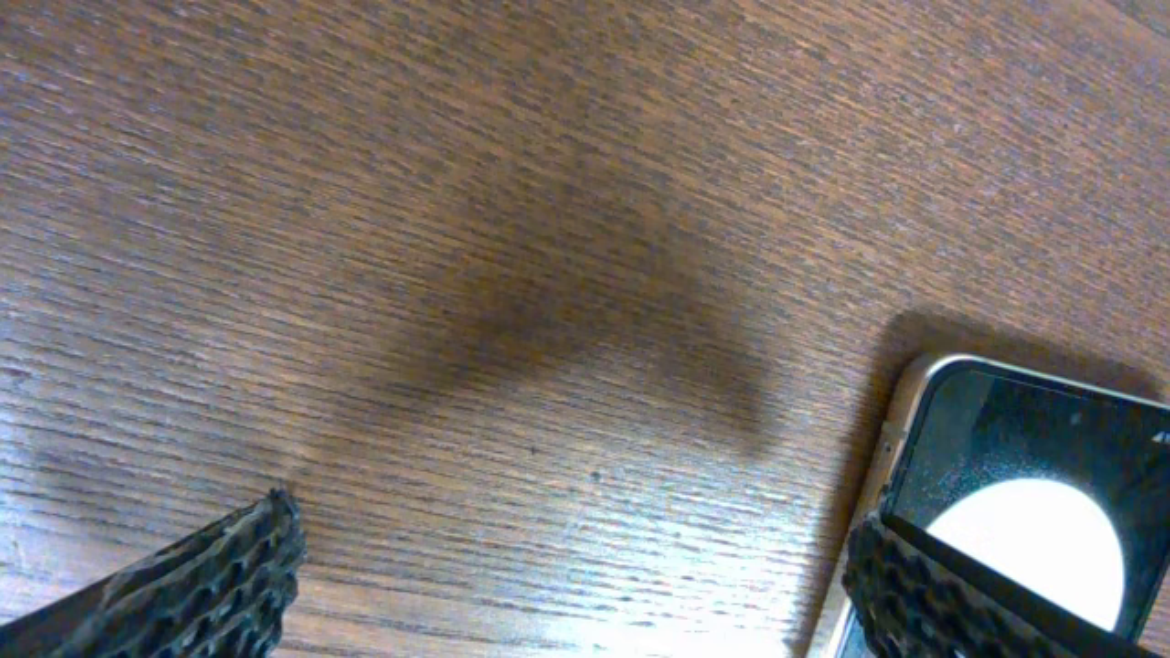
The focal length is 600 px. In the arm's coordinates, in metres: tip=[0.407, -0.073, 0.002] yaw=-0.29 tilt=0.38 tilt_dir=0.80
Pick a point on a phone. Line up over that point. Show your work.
Phone: pixel (1021, 465)
Where the gripper would land: (568, 508)
Gap right in the picture ≈ 0.093 m
Gap up in the picture ≈ 0.005 m
Picture right, in the arm's axes = (cos(yaw), sin(yaw)) = (cos(-0.29), sin(-0.29)) = (0.958, -0.286)
Picture up, in the arm's axes = (-sin(yaw), cos(yaw)) = (0.286, 0.958)
Move = gap right × picture right + gap up × picture up = 0.093 × (0.958, -0.286) + 0.005 × (0.286, 0.958) = (0.091, -0.022) m
New position = tip + move = (0.407, -0.073) + (0.091, -0.022) = (0.498, -0.095) m
Length of the move = √(0.091² + (-0.022)²) = 0.094 m
Lined up before moving (within 0.02 m)? 0.094 ≥ 0.02, so no
